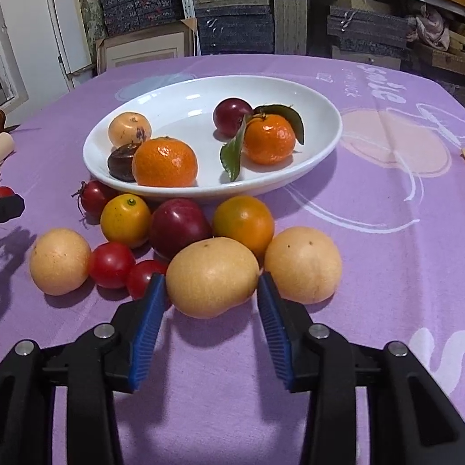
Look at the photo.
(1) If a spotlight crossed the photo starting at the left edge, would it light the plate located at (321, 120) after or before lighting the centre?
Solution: after
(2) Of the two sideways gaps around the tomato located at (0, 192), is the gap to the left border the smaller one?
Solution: yes
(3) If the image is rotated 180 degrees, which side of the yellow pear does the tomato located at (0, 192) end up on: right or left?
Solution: right
